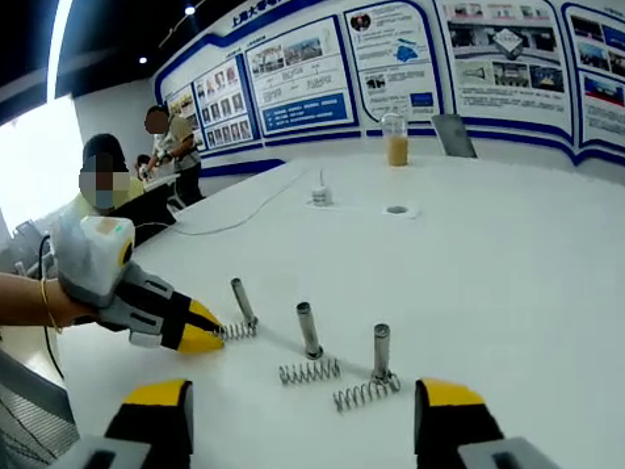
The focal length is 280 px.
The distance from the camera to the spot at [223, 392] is 0.7 ft.
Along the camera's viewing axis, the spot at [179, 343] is 0.8 ft out.
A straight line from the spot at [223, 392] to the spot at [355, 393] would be 0.4 ft long.
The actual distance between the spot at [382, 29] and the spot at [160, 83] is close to 12.4 ft.
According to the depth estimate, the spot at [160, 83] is 12.0 ft from the camera.
